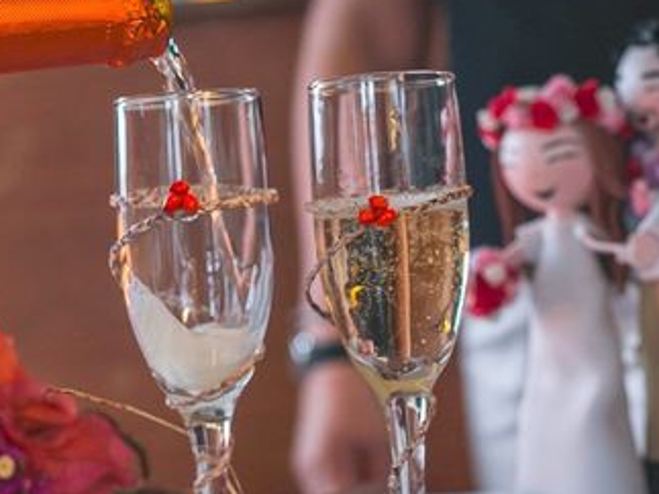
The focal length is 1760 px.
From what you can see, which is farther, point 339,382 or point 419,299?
point 339,382

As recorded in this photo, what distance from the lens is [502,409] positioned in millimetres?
1199

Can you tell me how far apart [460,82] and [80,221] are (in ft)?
2.70

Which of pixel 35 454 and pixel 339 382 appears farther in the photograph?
pixel 339 382

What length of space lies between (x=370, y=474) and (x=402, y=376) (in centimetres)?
53

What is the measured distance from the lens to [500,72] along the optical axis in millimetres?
1339

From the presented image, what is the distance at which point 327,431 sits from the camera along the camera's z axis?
1171 mm

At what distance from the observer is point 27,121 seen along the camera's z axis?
2113 millimetres

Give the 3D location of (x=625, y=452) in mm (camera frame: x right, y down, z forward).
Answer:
(146, 101, 864)

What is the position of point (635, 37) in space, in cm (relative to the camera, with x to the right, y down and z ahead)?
(16, -11, 89)

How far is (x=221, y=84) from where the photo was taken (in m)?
2.06

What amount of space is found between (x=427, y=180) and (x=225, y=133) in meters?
0.08

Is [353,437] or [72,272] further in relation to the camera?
[72,272]

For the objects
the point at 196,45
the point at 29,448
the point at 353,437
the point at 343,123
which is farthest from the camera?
the point at 196,45

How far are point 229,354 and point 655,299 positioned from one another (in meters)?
0.30

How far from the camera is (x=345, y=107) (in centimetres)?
64

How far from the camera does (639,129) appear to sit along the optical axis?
0.88 m

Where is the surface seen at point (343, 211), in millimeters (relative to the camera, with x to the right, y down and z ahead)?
(5, -13, 647)

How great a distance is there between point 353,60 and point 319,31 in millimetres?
40

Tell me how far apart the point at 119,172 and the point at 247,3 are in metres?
1.38

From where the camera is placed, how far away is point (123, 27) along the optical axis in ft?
2.18

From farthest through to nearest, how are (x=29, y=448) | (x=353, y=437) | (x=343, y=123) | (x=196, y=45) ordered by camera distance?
(x=196, y=45) → (x=353, y=437) → (x=29, y=448) → (x=343, y=123)

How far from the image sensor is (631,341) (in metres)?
0.96
